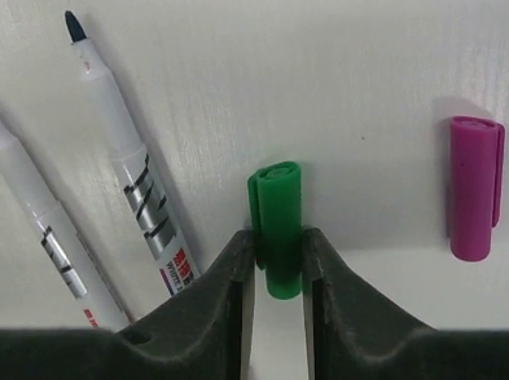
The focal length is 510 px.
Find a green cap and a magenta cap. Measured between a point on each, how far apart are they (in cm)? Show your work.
Green cap: pixel (275, 186), depth ≈ 12.9 cm
Magenta cap: pixel (475, 159), depth ≈ 12.5 cm
Difference across the image ≈ 5.0 cm
Depth difference = 12.9 − 12.5 = 0.4 cm
Straight-line distance = √(difference across the image² + depth difference²) = √(5.0² + 0.4²) = 5.0 cm
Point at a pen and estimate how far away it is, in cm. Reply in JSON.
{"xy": [61, 241], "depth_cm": 14.2}
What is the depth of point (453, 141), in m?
0.126
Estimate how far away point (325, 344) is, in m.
0.081
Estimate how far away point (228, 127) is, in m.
0.129
